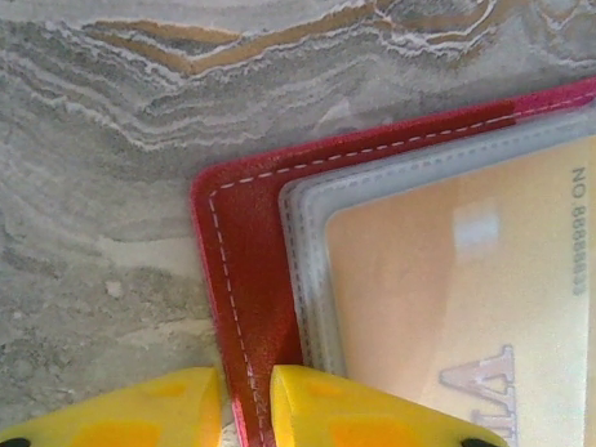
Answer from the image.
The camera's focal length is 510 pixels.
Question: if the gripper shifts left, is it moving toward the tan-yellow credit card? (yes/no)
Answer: no

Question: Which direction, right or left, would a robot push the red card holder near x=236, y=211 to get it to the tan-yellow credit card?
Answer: right

